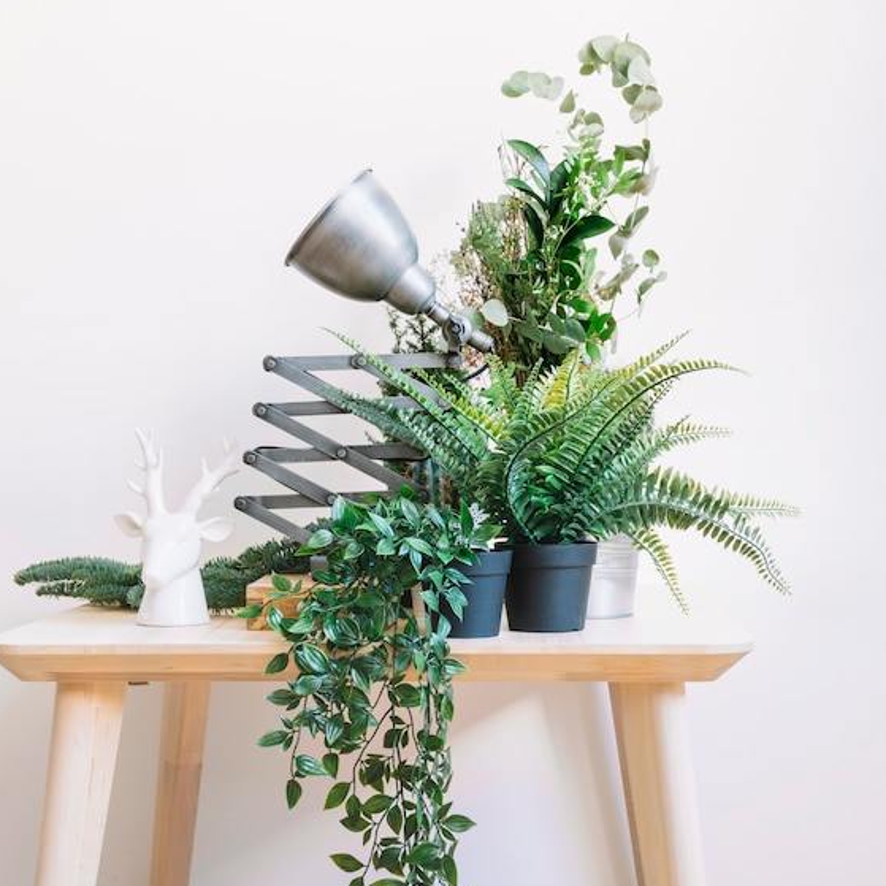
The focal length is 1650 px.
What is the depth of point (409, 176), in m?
2.06
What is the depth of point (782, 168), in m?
2.05
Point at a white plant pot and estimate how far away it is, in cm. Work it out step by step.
Location: (614, 579)
Opposite edges: (607, 617), (620, 536)
Apparent size = √((620 - 607)² + (617 - 536)²) = 82 px
Physical size ≈ 8.1 cm
Depth = focal length · physical size / apparent size = 1650 · 8.1 / 82 = 163.0 cm
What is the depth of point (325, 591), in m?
1.45
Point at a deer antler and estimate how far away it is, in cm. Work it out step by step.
Location: (151, 474)
Opposite edges: (141, 431), (156, 514)
Apparent size = √((156 - 141)² + (514 - 431)²) = 84 px
Physical size ≈ 8.3 cm
Depth = focal length · physical size / apparent size = 1650 · 8.3 / 84 = 163.0 cm
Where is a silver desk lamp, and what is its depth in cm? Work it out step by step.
Location: (358, 274)
Opposite edges: (301, 541), (390, 198)
Apparent size = √((390 - 301)² + (541 - 198)²) = 354 px
Physical size ≈ 35.5 cm
Depth = focal length · physical size / apparent size = 1650 · 35.5 / 354 = 165.5 cm
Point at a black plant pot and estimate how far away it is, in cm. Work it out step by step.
Location: (550, 587)
Opposite edges: (519, 630), (580, 542)
Apparent size = √((580 - 519)² + (630 - 542)²) = 107 px
Physical size ≈ 9.8 cm
Depth = focal length · physical size / apparent size = 1650 · 9.8 / 107 = 151.1 cm
